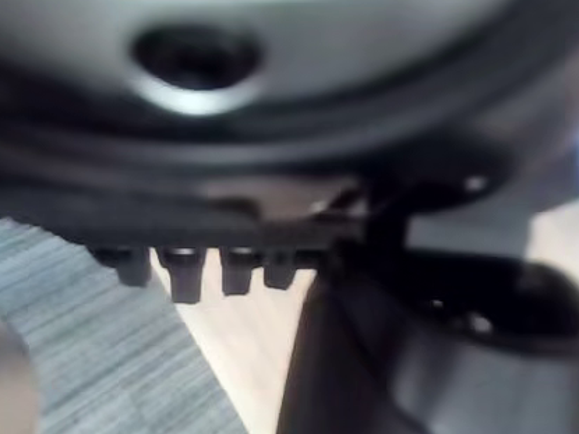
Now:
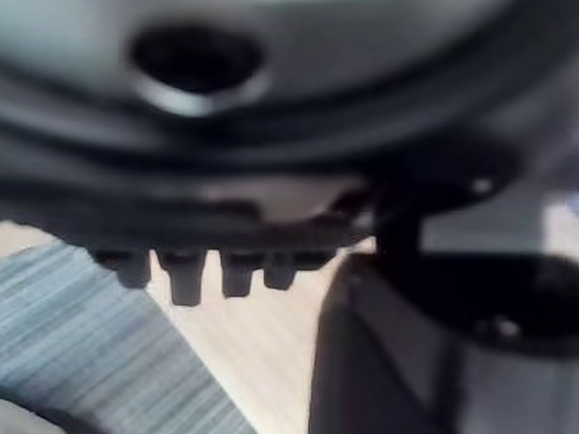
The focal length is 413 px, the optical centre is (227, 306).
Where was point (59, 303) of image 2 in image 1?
hidden
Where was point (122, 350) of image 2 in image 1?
[94, 281]
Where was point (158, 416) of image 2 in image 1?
[123, 352]
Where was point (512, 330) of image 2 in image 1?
on the gripper
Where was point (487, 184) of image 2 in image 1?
on the gripper
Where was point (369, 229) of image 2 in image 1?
on the gripper
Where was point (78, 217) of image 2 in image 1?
on the gripper
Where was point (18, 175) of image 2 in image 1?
on the gripper
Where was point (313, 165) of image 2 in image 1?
on the gripper
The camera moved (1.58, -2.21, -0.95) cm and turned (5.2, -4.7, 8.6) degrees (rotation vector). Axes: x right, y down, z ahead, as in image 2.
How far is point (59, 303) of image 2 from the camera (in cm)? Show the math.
In image 1: hidden, so can't triangulate
Depth ≈ 58.0 cm
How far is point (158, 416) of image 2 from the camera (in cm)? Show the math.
In image 1: (123, 352)
Lens distortion: small
Corrected for the turn = (123, 352) rotated by (-5.2, 4.7, -8.6) degrees = (168, 402)
Disparity in y = 402 - 416 = -14 px
Pixels from centre = 402 - 306 = 96 px
Depth = (focal length × move down - pixels from centre × move ahead) / disparity = (413 × (-2.21) - 96 × (-0.95)) / (-14) = (-912.73 - (-91.2)) / (-14) = -821.53 / (-14) = 58.7 cm
